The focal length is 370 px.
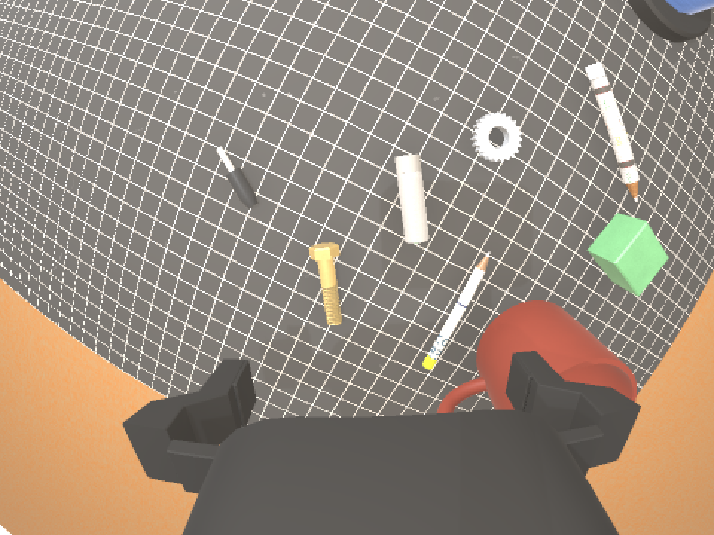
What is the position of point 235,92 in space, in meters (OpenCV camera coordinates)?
(-0.075, -0.106, 0.202)

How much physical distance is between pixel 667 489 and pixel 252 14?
2.436 m

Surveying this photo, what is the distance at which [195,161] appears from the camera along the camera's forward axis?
215mm

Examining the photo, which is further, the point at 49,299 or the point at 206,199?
the point at 49,299

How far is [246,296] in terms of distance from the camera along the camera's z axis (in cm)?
23.8

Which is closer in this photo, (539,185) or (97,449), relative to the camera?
(539,185)

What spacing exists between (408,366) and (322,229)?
10.9 cm

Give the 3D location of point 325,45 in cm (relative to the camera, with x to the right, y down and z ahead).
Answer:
(-2.0, -13.1, 19.2)

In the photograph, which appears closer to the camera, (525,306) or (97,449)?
(525,306)

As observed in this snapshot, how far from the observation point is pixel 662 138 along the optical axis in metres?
0.192

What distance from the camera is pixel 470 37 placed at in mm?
186

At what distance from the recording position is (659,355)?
23.9 cm

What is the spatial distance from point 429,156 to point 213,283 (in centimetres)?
16.0

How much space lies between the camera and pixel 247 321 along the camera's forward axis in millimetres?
243

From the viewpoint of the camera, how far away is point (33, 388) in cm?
120.2

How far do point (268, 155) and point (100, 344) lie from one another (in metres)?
0.214

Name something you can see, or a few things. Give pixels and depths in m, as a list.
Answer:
- battery (412, 198): 0.202 m
- pencil (455, 314): 0.227 m
- gear (507, 133): 0.194 m
- plug (238, 182): 0.207 m
- bolt (327, 280): 0.219 m
- marker (615, 127): 0.184 m

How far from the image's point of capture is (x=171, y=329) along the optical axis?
24.9 cm
